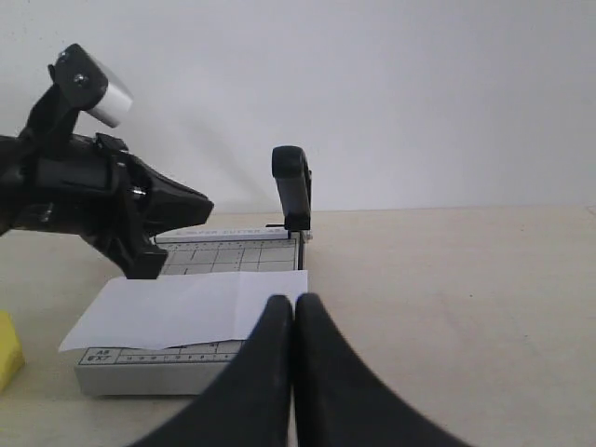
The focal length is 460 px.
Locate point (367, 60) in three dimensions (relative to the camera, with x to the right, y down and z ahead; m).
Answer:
(0.096, -0.179, 0.601)

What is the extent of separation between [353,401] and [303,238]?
1.566 feet

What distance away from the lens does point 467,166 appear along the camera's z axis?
0.65 metres

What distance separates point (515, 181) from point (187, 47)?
49.0cm

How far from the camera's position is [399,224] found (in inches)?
25.45

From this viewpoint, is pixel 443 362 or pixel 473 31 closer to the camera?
pixel 443 362

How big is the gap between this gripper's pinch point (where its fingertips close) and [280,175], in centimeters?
14.9

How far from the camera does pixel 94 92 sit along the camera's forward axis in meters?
0.27

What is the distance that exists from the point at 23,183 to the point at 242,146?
1.348ft

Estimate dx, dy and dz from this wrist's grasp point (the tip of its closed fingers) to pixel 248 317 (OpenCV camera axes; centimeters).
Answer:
(-4.1, 7.4, 29.6)

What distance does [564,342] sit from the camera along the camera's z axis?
42.3 cm

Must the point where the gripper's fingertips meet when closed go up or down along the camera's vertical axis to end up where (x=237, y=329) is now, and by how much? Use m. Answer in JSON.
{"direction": "down", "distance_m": 0.080}

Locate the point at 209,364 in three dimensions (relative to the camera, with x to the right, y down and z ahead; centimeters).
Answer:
(-6.7, 13.3, 37.0)

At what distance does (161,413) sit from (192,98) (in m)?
0.41

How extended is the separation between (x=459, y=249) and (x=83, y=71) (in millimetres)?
472

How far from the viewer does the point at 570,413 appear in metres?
0.35

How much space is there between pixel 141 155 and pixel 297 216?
42.2 centimetres

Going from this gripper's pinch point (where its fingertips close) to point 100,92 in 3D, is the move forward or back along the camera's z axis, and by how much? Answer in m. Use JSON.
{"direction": "forward", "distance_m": 0.145}

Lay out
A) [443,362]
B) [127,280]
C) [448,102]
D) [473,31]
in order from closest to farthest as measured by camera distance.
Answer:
[443,362] → [127,280] → [473,31] → [448,102]

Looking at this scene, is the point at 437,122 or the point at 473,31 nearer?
the point at 473,31

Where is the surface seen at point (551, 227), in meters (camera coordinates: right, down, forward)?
(0.342, 0.040, 0.616)

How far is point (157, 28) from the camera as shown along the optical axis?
60.4 cm

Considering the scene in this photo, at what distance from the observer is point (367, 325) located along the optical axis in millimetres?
456

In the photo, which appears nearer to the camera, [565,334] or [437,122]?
[565,334]

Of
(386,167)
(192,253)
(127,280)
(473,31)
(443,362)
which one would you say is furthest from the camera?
(386,167)

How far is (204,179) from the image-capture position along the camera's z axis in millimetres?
696

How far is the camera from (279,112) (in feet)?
2.10
